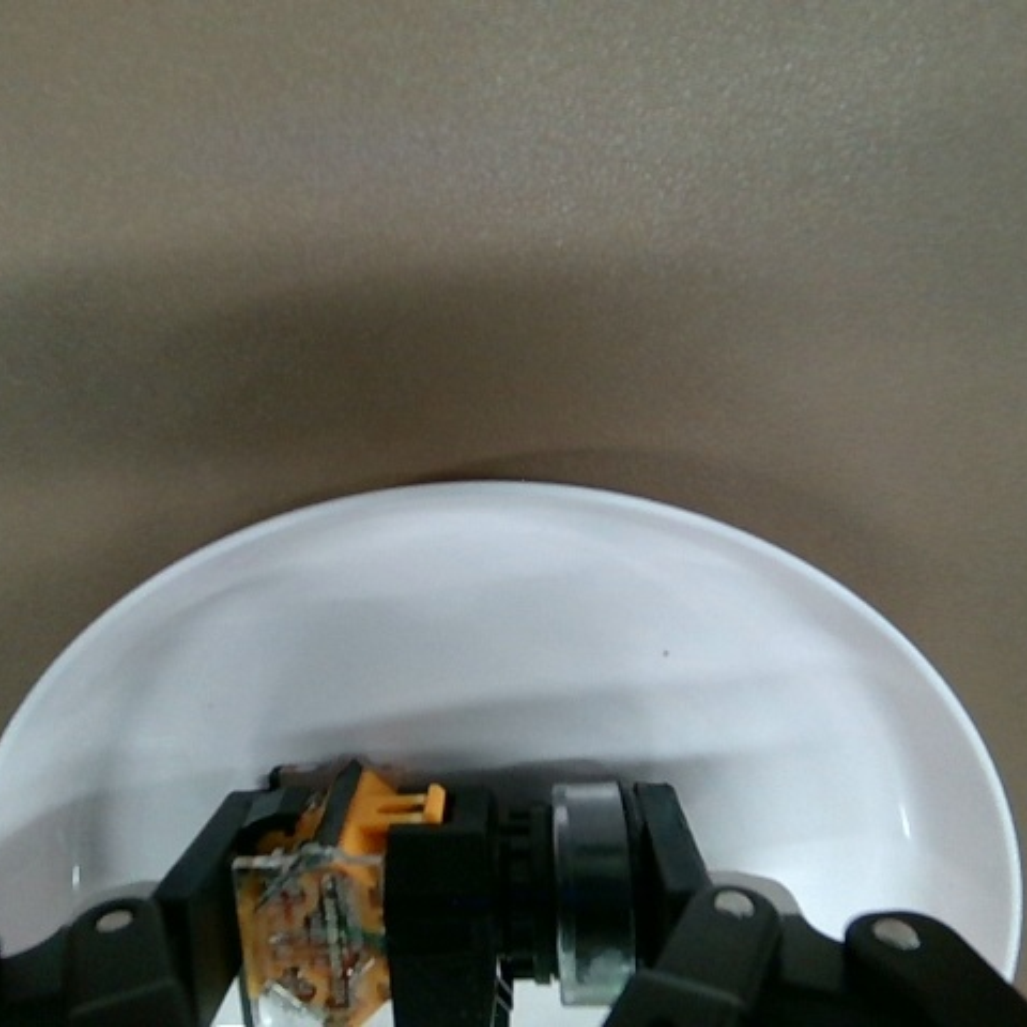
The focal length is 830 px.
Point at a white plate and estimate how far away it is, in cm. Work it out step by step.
Location: (478, 621)
Edge pixels: (20, 709), (976, 734)
Size in the image = sqrt((976 - 20)^2 + (734 - 709)^2) = 956 px
Real size ≈ 15.3 cm
Depth = focal length * real size / size in the image = 830 * 15.3 / 956 = 13.3 cm
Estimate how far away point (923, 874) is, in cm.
15.6
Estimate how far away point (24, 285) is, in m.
0.128
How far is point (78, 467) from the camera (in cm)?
13.7
